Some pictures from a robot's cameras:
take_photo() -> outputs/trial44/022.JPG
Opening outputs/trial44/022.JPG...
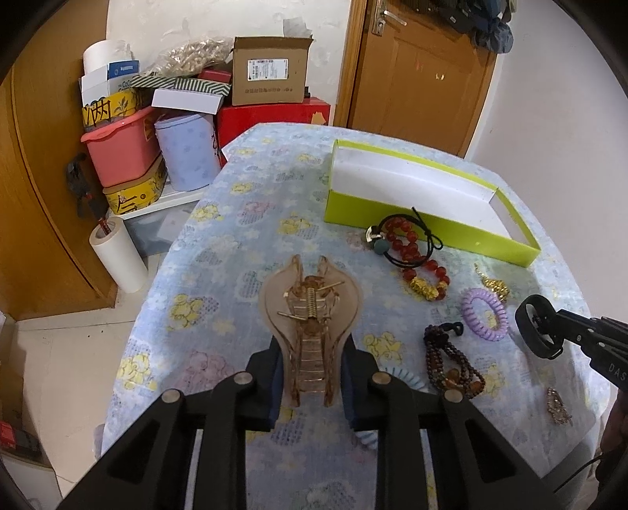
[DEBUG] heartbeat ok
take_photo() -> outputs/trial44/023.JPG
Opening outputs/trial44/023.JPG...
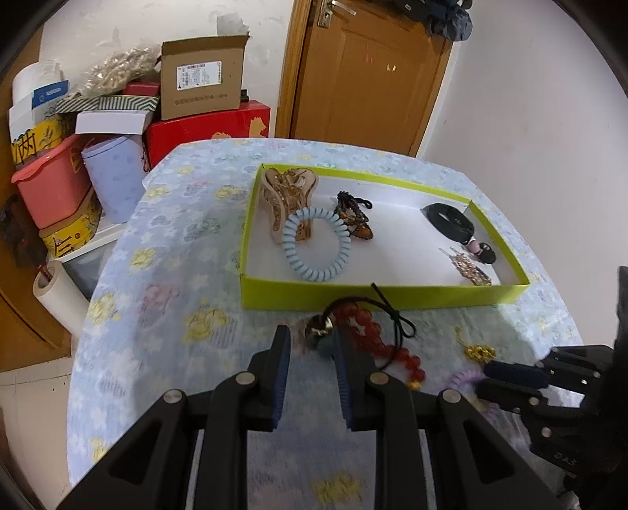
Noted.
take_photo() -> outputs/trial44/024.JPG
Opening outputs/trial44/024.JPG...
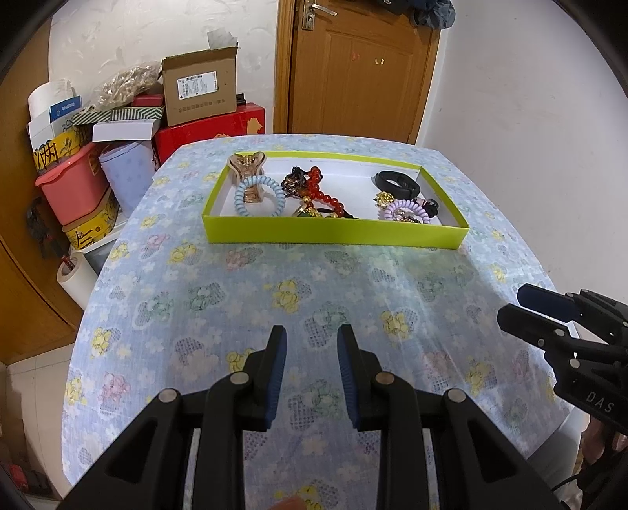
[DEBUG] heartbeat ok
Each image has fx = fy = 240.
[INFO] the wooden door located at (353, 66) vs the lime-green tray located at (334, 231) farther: the wooden door
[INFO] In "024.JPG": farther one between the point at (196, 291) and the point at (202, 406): the point at (196, 291)
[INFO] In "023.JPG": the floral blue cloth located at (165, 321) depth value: 13.7 cm
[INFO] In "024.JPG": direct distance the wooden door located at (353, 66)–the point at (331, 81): 13.7 cm
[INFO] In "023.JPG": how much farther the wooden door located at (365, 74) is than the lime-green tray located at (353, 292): 62.0 cm
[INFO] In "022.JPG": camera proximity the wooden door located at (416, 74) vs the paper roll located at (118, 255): the paper roll
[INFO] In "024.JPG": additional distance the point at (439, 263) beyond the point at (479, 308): 3.6 cm
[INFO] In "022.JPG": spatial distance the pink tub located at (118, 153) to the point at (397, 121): 113.3 cm
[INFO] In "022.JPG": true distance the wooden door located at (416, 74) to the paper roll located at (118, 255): 137.3 cm
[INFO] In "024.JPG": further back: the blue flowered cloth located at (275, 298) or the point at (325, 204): the point at (325, 204)
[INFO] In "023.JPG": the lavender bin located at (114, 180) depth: 45.3 cm
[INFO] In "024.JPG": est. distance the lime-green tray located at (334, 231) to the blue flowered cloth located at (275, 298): 8.1 cm
